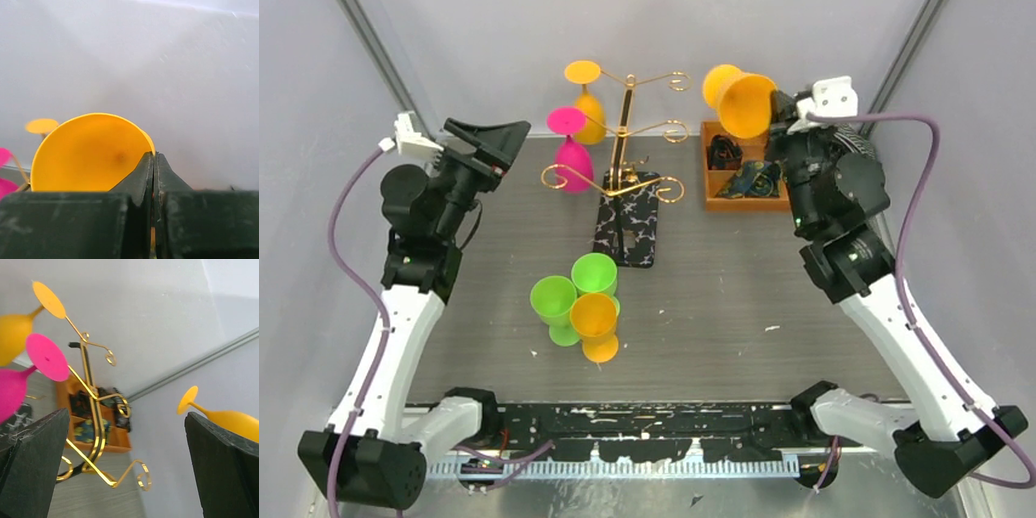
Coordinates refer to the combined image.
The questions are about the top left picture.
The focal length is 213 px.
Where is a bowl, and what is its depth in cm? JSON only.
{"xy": [89, 153], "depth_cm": 16.6}
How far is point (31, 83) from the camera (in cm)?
61.9
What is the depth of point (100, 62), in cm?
56.2
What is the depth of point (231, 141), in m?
0.628
